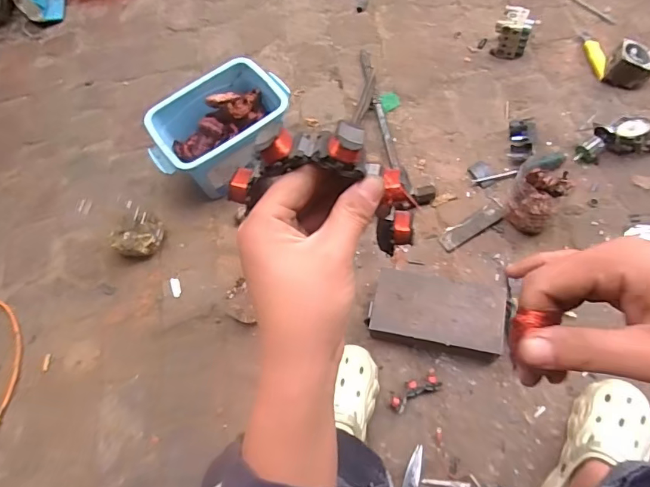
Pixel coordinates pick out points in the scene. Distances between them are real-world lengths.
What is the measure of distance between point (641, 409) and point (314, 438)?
65.1 centimetres

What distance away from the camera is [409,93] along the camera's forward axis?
1.040m

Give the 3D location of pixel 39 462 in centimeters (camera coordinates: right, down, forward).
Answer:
(-51.0, 39.2, 83.3)

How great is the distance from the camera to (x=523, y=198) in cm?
81.2

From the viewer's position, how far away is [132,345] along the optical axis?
2.994ft

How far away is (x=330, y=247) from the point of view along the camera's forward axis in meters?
0.247

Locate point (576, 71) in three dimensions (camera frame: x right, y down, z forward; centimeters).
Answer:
(53.2, -36.4, 96.8)

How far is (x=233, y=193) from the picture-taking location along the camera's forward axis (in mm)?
284

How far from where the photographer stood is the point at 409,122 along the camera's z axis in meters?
1.002

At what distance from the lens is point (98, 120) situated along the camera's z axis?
1.133 metres

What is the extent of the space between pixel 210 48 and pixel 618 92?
938mm

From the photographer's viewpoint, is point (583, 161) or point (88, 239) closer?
point (583, 161)

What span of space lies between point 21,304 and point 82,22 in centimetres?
80.2

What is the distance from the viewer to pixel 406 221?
0.299 m

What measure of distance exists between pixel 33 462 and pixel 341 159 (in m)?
0.899

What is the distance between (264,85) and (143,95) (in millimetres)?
396

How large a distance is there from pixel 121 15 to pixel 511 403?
4.368 feet

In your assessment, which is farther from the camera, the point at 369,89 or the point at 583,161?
the point at 369,89

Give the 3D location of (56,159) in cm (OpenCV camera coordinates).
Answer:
(-64.5, -20.3, 111.7)

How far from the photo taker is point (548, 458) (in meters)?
0.724

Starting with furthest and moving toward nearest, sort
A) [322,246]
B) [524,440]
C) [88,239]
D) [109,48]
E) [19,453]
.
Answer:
[109,48]
[88,239]
[19,453]
[524,440]
[322,246]

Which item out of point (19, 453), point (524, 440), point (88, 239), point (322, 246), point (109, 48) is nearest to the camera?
point (322, 246)
